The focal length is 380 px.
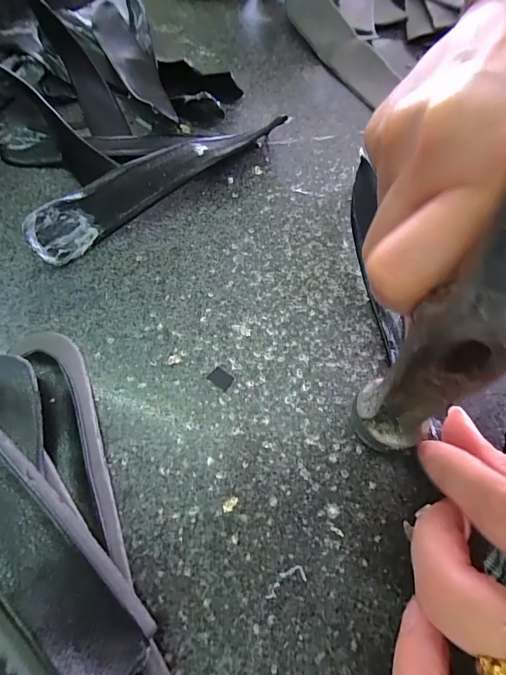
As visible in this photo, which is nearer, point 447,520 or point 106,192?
point 447,520

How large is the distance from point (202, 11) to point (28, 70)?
7.28 inches

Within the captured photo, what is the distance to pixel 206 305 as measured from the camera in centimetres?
19.3

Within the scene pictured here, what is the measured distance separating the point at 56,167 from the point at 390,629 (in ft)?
0.95

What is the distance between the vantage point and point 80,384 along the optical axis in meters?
0.17

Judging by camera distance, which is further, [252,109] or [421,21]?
[421,21]

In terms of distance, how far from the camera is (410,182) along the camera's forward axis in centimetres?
11.2

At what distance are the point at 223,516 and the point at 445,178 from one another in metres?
0.13

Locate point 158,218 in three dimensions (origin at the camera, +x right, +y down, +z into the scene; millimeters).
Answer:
(-55, -69, 222)

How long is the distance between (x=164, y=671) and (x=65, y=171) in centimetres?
25.8

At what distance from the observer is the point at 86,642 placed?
108mm

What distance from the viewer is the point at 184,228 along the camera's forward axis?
219 mm

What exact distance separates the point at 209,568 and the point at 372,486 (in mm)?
69

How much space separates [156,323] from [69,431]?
61 millimetres

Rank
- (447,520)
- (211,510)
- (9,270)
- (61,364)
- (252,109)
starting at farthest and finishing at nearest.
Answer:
(252,109), (9,270), (61,364), (211,510), (447,520)

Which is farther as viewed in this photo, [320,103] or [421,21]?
[421,21]

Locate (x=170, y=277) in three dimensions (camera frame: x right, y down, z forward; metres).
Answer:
(-0.043, -0.031, 0.201)

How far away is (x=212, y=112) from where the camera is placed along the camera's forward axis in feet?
0.88

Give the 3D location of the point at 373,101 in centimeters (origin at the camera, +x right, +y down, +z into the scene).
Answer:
(9.1, -17.7, 28.7)

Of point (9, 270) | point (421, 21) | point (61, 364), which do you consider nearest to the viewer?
point (61, 364)

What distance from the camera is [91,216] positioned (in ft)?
0.67

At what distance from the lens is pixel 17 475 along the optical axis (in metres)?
0.13

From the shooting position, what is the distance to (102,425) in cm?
16.2
